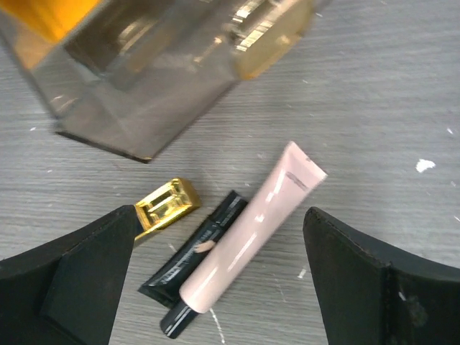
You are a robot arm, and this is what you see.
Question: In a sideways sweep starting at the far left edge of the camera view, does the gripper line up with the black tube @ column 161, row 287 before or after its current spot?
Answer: Before

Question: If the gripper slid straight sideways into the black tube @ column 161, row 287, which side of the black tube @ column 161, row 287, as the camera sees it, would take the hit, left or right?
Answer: Right

